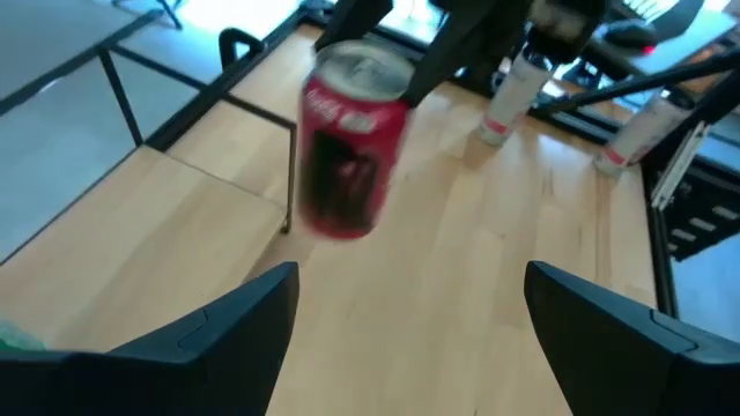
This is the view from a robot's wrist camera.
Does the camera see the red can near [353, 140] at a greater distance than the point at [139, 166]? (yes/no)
No.
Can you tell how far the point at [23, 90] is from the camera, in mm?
1582 millimetres, roughly.
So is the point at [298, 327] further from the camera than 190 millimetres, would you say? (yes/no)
Yes.
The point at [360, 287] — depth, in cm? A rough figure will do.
I'd say 45 centimetres.
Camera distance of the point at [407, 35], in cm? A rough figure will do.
It's 76 centimetres away.
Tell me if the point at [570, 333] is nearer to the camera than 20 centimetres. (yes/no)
Yes.
